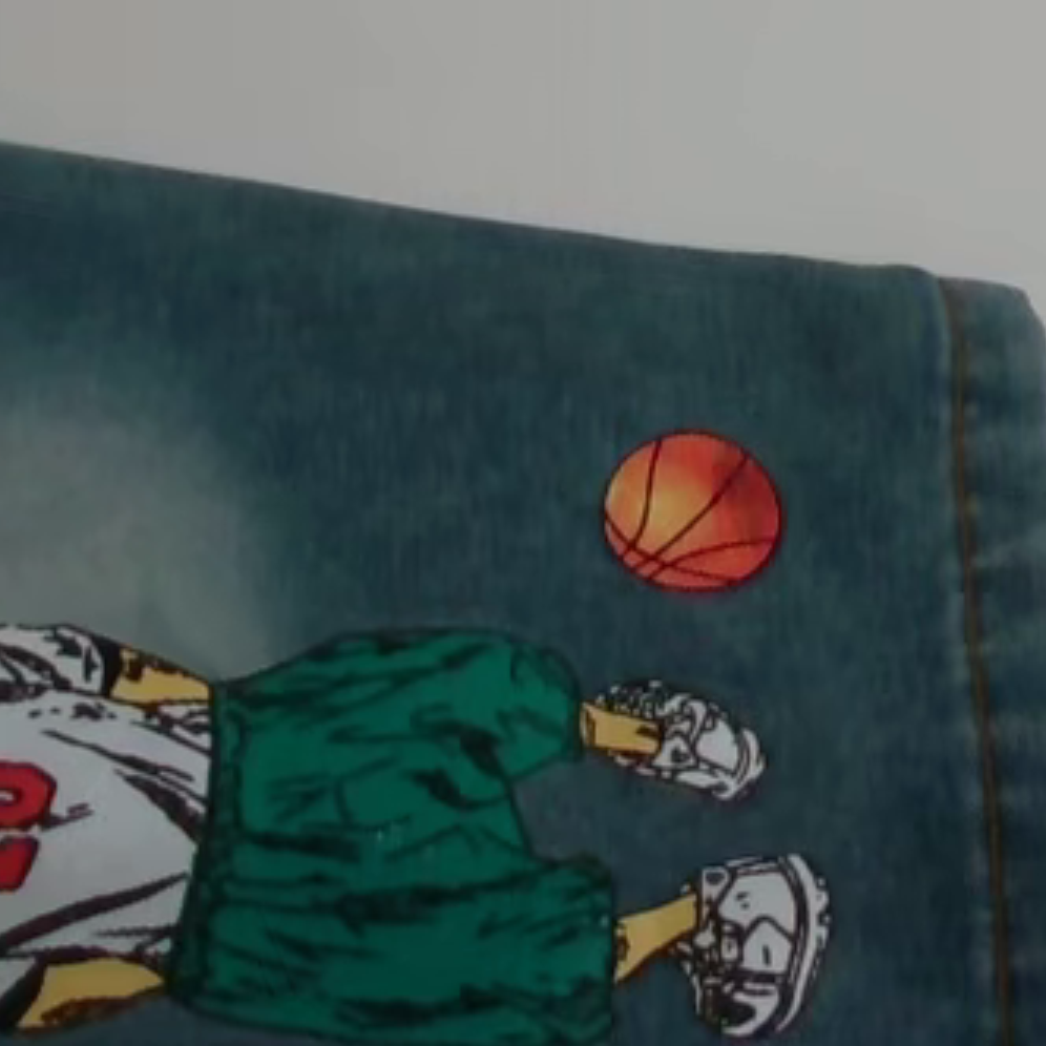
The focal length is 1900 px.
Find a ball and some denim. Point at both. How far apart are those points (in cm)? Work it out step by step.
Ball: at (694, 511), depth ~ 28.8 cm
Denim: at (231, 426), depth ~ 29.1 cm
Gap in the image plane ~ 7.2 cm
Depth gap = 29.1 - 28.8 = 0.3 cm
Straight-line distance = sqrt(gap in the image plane**2 + depth gap**2) = sqrt(7.2**2 + 0.3**2) = 7.2 cm
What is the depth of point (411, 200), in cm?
32.7
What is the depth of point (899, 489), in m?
0.290
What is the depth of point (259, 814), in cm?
25.6
